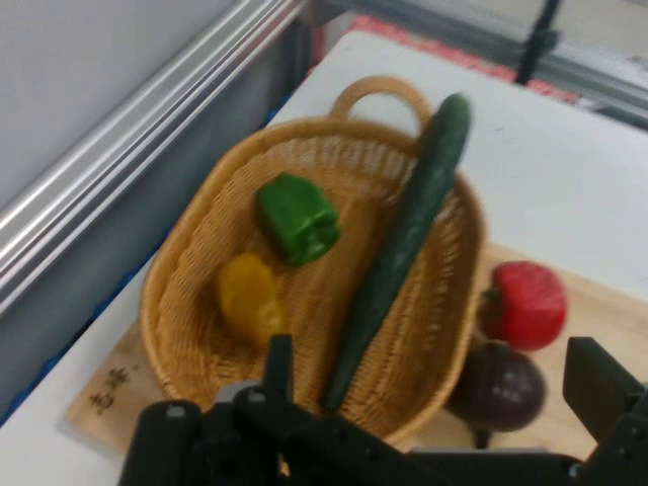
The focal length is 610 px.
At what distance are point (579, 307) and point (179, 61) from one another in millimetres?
555

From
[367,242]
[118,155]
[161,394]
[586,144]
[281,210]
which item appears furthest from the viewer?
[586,144]

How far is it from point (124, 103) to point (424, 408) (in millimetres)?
502

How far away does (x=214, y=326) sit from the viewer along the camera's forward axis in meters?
0.549

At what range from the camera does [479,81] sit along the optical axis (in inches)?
32.13

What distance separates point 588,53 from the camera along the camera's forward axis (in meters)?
0.947

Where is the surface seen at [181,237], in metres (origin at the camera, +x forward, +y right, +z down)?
(0.530, -0.123, -0.004)

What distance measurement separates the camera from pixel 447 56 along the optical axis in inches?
41.28

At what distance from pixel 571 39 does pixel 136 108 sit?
67.2 centimetres

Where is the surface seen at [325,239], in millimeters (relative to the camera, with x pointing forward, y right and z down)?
(584, 1, -3)

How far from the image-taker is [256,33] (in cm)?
88.9

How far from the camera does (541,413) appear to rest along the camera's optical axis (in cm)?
53.3

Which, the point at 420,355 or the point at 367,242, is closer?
the point at 420,355

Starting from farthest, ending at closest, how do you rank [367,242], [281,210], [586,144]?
1. [586,144]
2. [367,242]
3. [281,210]

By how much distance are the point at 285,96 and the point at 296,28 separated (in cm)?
13.2

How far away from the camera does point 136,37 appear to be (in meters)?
0.712

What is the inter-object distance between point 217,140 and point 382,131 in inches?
16.88

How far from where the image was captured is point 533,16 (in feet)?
3.256

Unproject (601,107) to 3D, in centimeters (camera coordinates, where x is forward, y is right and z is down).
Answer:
(95.7, 42.9, -20.9)

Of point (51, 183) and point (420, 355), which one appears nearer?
point (420, 355)

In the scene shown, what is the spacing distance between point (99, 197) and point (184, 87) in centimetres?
18.3

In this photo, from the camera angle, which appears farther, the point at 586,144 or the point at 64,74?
the point at 586,144

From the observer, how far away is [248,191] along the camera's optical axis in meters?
0.618
